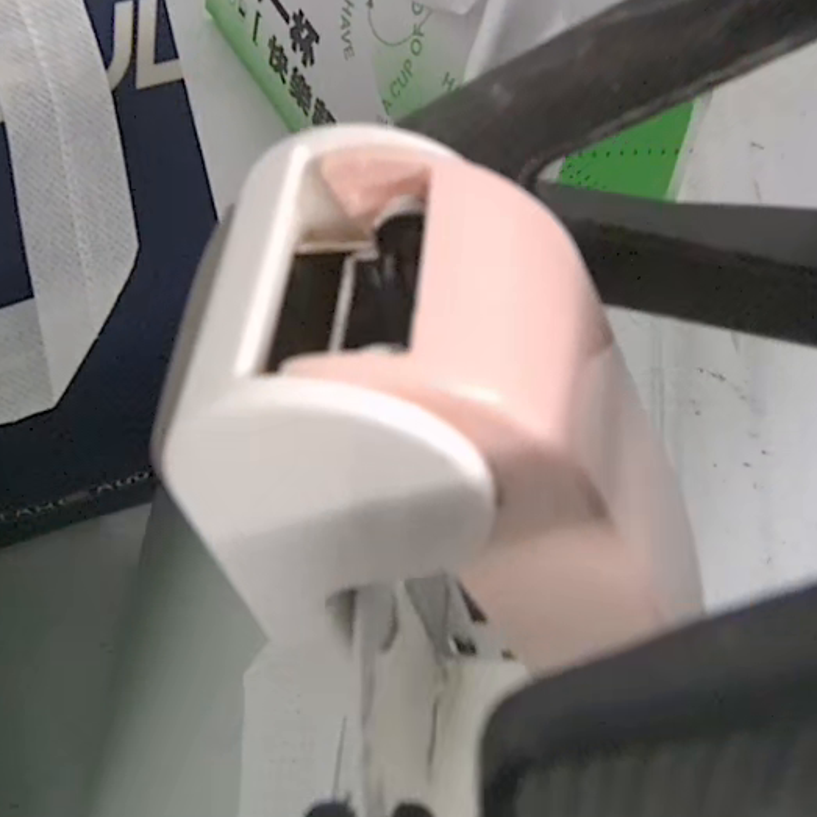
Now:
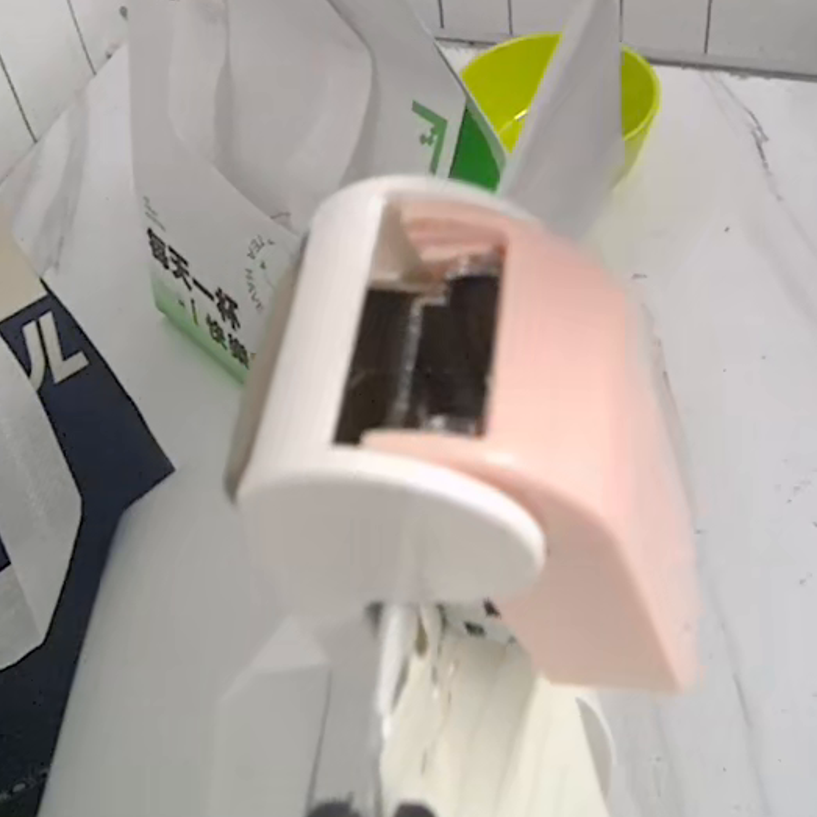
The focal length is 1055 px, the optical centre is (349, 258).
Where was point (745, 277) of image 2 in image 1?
out of view
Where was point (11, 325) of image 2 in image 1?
out of view
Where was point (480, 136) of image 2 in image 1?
out of view
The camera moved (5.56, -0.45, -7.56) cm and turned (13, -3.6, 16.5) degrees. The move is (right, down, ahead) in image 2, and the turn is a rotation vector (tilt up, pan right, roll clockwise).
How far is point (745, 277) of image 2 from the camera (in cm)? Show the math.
Match in image 1: out of view, so can't triangulate
Estimated depth ≈ 52.6 cm
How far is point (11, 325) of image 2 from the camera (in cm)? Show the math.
Match in image 1: out of view, so can't triangulate
Estimated depth ≈ 31.6 cm
